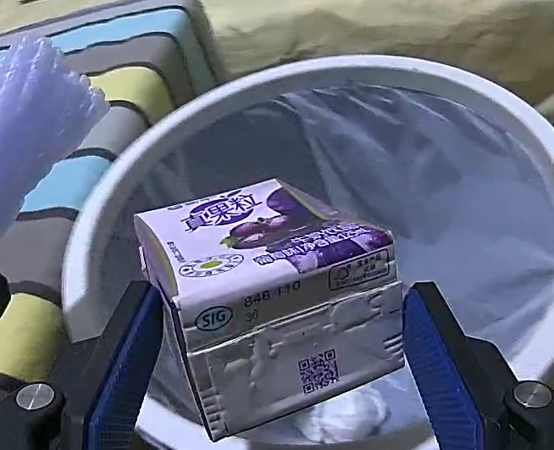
Of the pair the spot at (70, 89) and the spot at (71, 223), the one farther out is the spot at (71, 223).
In this image, the depth of the spot at (129, 180) is roughly 0.274 meters.
The spot at (427, 197) lies at roughly 0.319 meters from the camera.
The camera is separated from the spot at (319, 374) by 0.114 meters.
